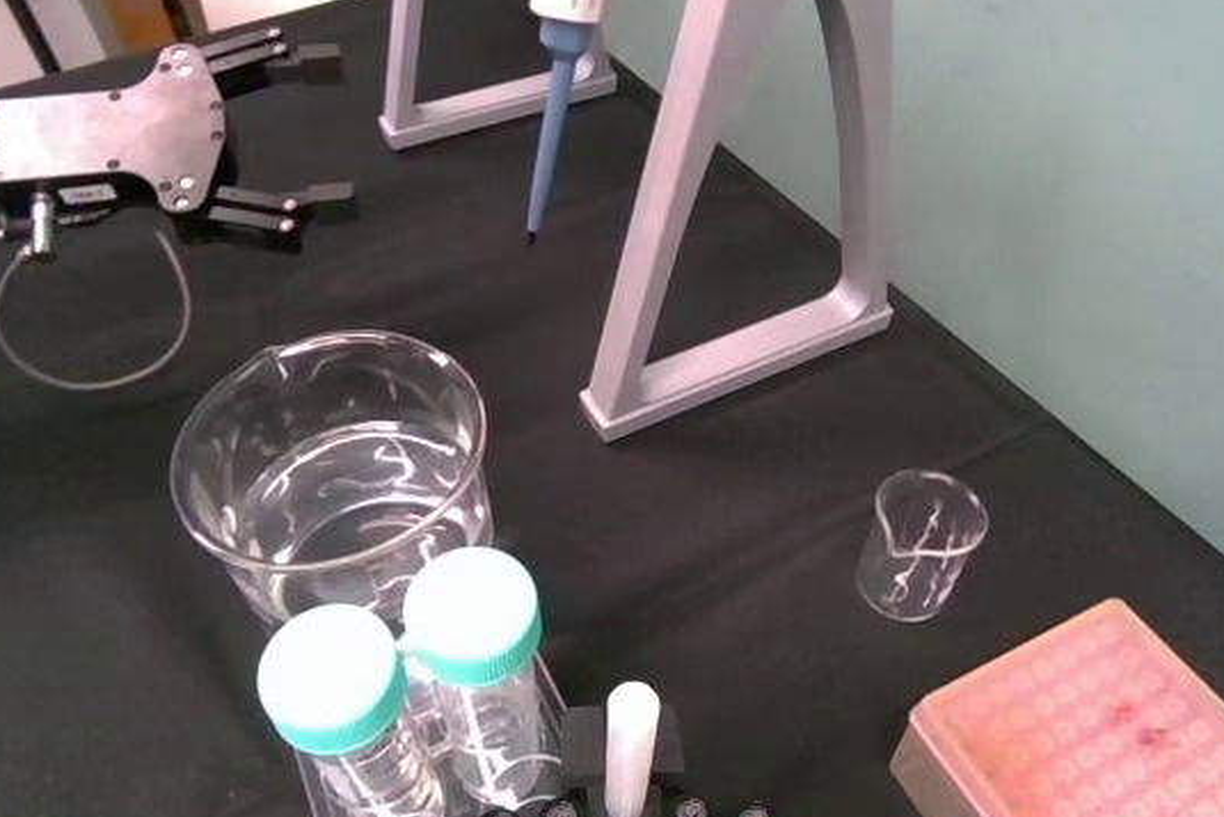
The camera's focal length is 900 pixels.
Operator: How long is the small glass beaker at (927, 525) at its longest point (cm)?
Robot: 5.8
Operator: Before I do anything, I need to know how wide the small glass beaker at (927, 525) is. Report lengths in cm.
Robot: 3.2
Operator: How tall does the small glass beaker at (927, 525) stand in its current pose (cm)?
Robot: 4.8
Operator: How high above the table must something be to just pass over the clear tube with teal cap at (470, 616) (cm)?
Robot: 12.2
